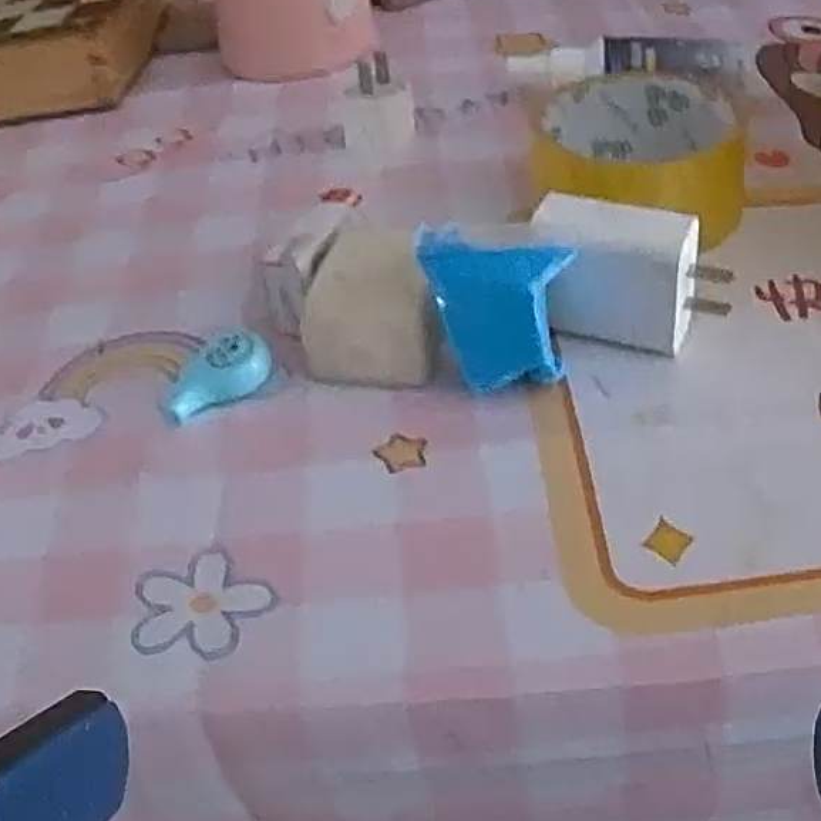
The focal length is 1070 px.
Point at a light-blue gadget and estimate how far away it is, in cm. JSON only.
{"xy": [216, 374], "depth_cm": 33.7}
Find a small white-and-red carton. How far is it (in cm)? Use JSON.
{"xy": [300, 262], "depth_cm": 34.9}
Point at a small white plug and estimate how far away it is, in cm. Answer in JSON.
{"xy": [370, 115], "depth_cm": 45.4}
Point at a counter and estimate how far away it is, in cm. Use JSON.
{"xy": [327, 641], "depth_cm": 27.1}
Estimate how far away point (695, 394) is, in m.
0.33
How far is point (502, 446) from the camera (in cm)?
32.1
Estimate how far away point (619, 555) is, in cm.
28.8
